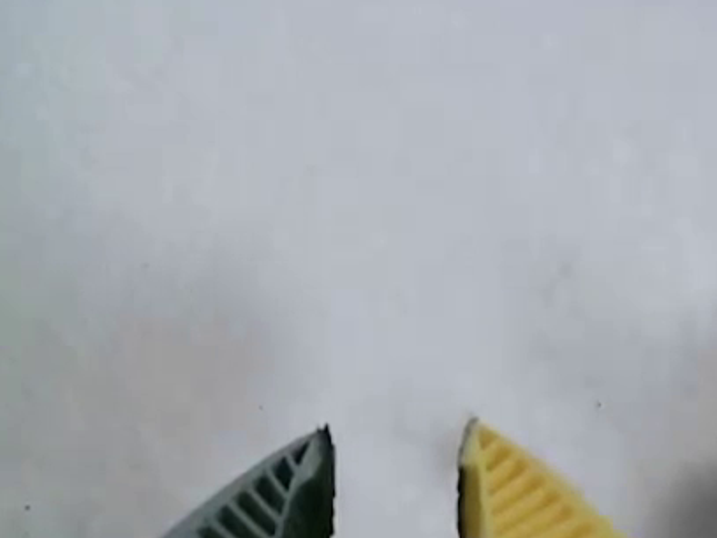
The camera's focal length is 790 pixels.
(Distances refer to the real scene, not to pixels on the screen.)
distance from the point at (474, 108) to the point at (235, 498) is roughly 139 mm
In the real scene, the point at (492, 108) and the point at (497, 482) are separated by 121 mm, point to point.
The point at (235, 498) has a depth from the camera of 107 mm.
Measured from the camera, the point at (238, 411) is 186 mm away.
